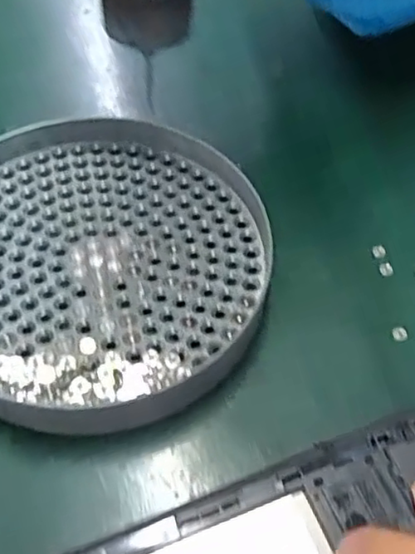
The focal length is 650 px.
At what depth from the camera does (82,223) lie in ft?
0.742

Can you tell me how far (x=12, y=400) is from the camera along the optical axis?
0.184 meters

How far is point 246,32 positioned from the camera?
28.8cm

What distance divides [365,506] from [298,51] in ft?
0.674

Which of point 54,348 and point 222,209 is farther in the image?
point 222,209

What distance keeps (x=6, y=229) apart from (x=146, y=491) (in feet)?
0.329

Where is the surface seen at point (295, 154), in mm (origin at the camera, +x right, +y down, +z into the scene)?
(37, -51, 273)

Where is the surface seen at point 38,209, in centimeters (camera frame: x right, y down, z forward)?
(-5.8, -2.2, 23.0)

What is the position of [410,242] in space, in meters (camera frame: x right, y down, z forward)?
(0.076, -0.012, 0.237)

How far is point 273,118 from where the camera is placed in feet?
0.925

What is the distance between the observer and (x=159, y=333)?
7.94 inches

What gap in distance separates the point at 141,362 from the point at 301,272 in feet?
0.227

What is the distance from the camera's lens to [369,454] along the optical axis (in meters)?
0.174

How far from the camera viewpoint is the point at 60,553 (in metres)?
0.171

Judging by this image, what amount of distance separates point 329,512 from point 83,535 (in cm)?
6.6

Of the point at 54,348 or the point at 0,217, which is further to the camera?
the point at 0,217

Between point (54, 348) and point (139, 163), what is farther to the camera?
point (139, 163)

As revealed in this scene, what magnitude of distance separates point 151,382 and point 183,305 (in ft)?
0.098

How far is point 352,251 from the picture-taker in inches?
9.30

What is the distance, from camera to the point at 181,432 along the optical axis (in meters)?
0.195
